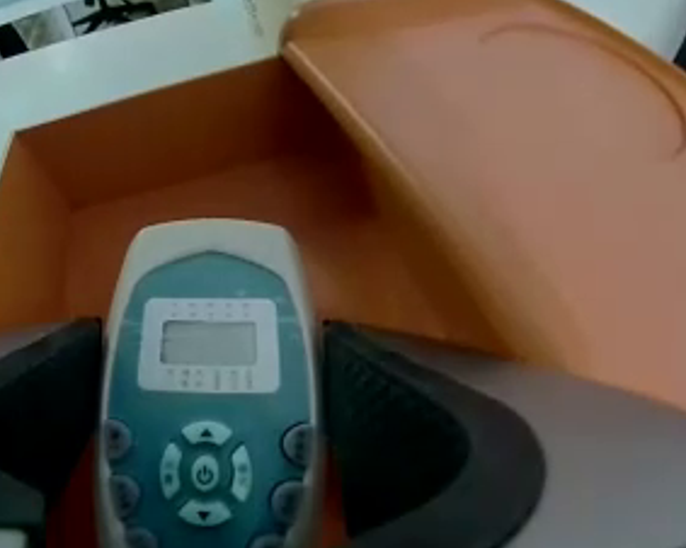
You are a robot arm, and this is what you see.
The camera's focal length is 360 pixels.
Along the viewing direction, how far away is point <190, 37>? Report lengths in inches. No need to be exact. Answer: 10 inches
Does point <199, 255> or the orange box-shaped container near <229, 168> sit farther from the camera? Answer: the orange box-shaped container near <229, 168>
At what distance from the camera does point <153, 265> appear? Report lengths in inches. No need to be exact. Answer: 3 inches
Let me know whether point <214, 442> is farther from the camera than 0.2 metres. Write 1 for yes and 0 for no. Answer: 0
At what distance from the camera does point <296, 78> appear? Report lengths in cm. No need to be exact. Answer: 13 centimetres
